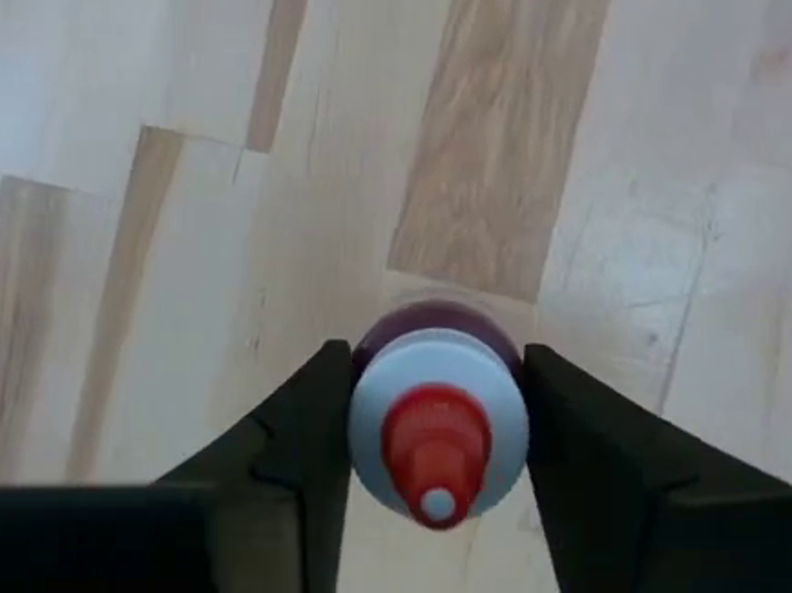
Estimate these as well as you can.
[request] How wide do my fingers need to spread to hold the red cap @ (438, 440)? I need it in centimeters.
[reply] approximately 1.4 cm
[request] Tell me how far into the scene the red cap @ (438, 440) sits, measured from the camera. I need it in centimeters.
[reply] approximately 7.6 cm
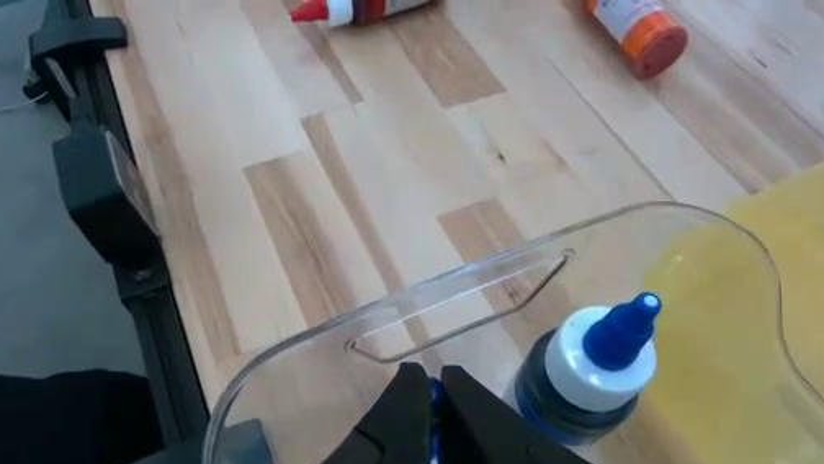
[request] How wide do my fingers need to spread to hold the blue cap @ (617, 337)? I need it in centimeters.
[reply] approximately 1.2 cm
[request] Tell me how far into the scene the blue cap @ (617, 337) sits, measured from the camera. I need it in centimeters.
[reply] approximately 13.5 cm
